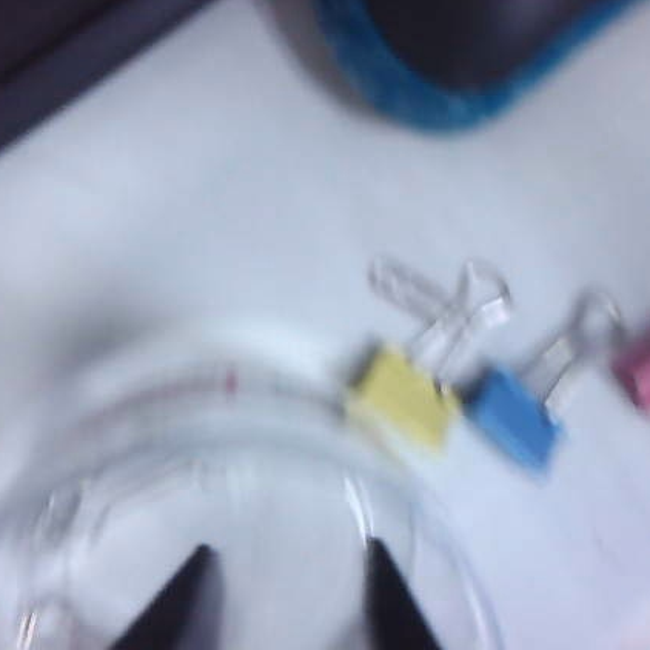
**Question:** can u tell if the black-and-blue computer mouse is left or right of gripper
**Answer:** right

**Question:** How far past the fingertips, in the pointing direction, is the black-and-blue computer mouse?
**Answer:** 8.0 cm

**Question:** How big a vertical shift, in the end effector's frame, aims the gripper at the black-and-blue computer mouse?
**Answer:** up by 6.0 cm

